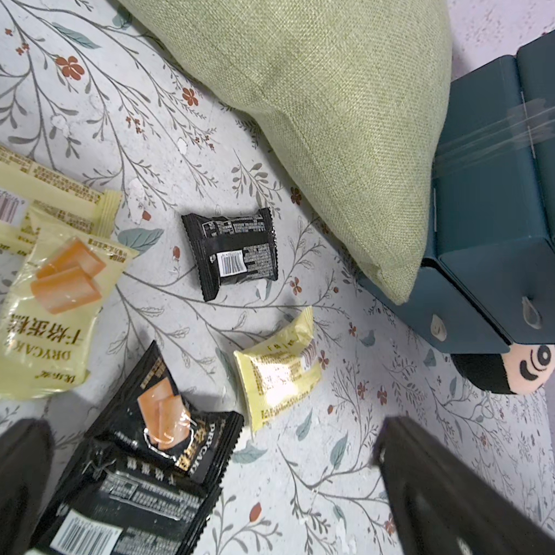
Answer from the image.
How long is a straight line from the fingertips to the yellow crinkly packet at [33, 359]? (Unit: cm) Estimated at 10.0 centimetres.
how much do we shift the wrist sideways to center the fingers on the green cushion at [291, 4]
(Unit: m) Maybe 0.037 metres right.
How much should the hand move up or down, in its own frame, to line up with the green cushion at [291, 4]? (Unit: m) It's 0.101 metres up.
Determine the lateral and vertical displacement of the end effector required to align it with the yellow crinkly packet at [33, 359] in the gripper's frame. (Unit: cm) You'd move 8.0 centimetres left and 2.7 centimetres down.
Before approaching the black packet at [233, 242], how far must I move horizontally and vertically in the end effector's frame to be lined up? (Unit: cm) The gripper should go 0.6 centimetres right and 3.1 centimetres down.
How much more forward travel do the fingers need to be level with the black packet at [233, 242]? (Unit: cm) 15.4 centimetres along the approach axis.
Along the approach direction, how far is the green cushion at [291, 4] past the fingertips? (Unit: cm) 16.5 centimetres more.
